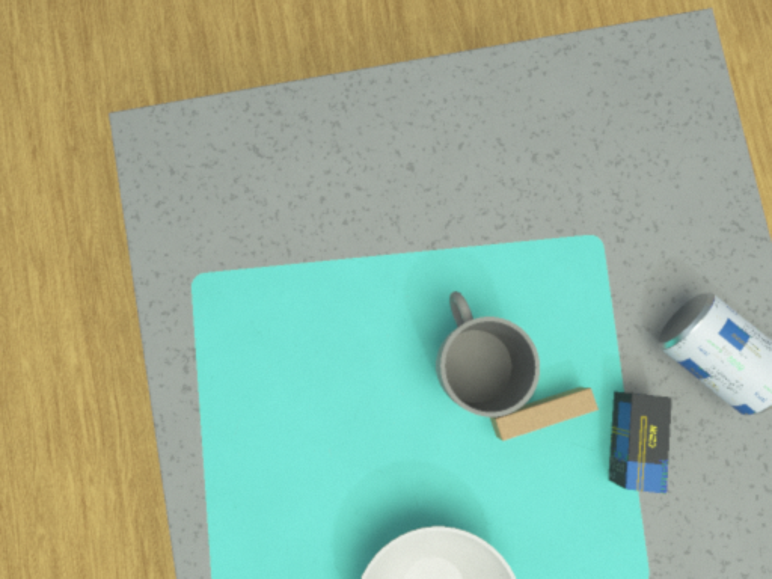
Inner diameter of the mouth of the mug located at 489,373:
82mm
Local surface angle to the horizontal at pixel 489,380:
0°
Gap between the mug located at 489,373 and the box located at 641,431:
102mm
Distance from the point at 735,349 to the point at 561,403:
169mm
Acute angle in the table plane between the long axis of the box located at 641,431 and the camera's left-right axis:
84°
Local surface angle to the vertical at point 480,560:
33°
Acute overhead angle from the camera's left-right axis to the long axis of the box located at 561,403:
18°
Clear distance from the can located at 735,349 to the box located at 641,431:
36mm
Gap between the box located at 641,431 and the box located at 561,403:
27mm
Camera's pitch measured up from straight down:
6°
